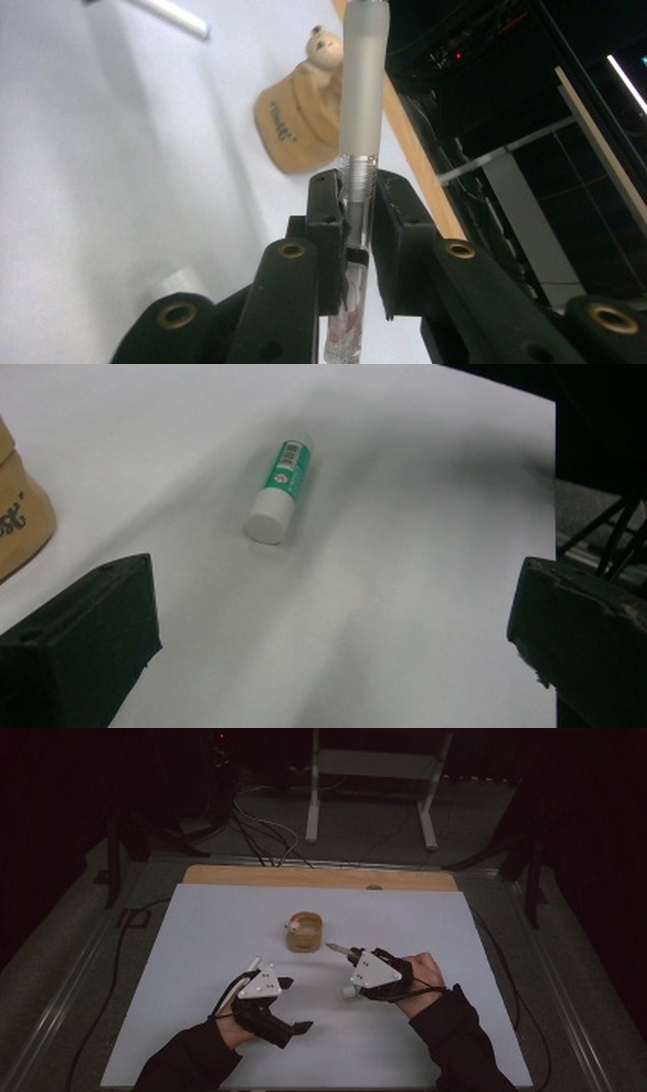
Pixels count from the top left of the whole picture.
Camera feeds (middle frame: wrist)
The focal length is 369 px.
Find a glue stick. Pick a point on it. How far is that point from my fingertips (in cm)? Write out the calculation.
Where the fingertips would meet: pixel (329, 579), depth ≈ 11.4 cm
Glue stick: pixel (278, 489), depth ≈ 23.1 cm
Ahead = object depth - fingertip depth = 23.1 - 11.4 = 11.7 cm
Right of the fingertips ≈ -2.2 cm
Down from the fingertips ≈ -4.9 cm
Straight-line distance = √(ahead² + right² + down²) = √(11.7² + (-2.2)² + (-4.9)²) = 12.9 cm
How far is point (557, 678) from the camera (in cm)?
7.3
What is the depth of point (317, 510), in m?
0.261
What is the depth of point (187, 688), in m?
0.173
